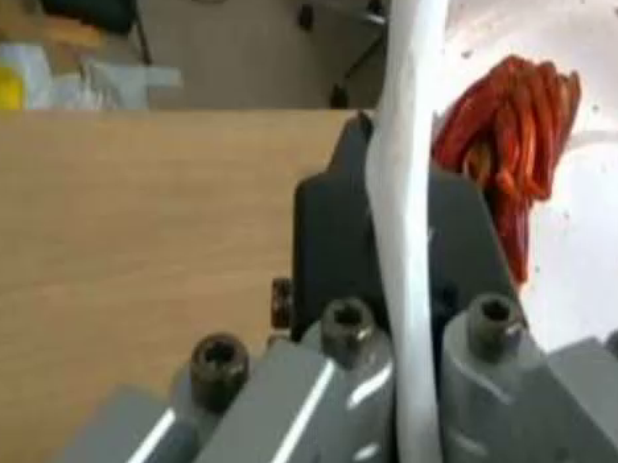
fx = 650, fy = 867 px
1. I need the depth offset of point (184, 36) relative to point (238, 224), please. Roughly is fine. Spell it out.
one hundred fifty-seven centimetres
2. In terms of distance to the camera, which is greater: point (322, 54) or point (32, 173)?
point (322, 54)
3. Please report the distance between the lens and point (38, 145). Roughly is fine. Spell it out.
fifty-seven centimetres
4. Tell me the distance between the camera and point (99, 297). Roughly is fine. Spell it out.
fifty-one centimetres
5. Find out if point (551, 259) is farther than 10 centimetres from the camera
yes
